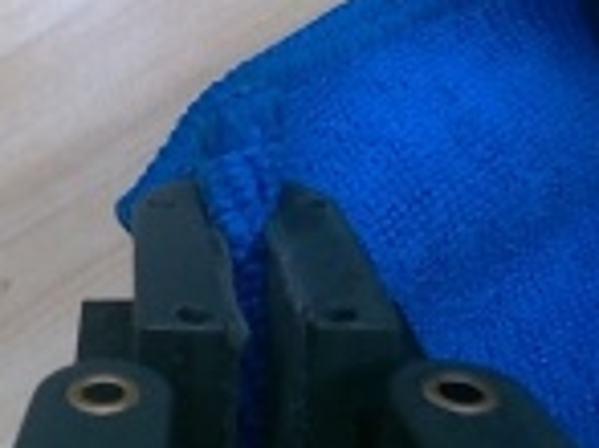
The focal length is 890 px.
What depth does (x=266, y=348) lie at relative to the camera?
0.092 m

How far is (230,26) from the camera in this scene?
0.262 meters

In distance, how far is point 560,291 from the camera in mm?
137

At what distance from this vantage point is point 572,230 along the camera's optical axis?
13.9 cm

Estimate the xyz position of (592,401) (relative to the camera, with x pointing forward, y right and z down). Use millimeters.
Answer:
(135, 41, 25)

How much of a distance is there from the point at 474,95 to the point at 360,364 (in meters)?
0.066

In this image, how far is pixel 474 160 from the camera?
13.0 centimetres

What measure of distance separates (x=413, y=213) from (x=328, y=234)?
32 millimetres

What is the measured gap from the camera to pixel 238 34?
10.24 inches

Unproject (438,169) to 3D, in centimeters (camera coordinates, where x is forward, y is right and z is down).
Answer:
(12.7, 1.8, -0.8)

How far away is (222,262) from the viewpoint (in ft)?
0.295

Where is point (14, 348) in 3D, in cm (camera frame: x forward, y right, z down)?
(19.5, -6.5, 2.9)

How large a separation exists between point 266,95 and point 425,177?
2.5 centimetres

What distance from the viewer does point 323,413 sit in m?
0.078

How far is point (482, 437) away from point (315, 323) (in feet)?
0.056

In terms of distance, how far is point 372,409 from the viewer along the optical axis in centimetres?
7.8

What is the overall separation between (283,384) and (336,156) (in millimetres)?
43
